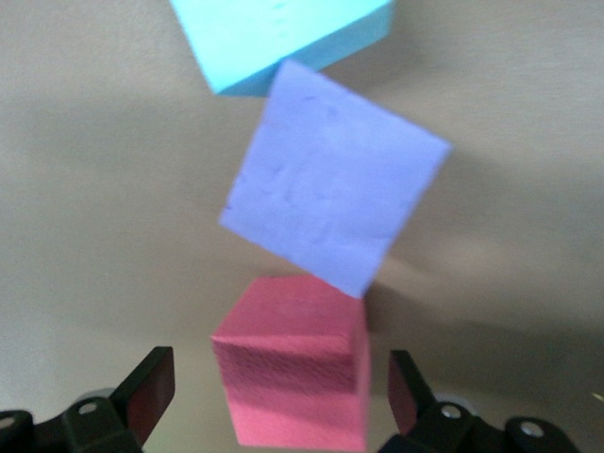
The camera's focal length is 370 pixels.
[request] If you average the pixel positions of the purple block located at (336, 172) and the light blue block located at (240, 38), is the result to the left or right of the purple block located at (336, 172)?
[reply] left
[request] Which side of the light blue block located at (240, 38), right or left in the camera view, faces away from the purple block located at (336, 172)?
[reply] left
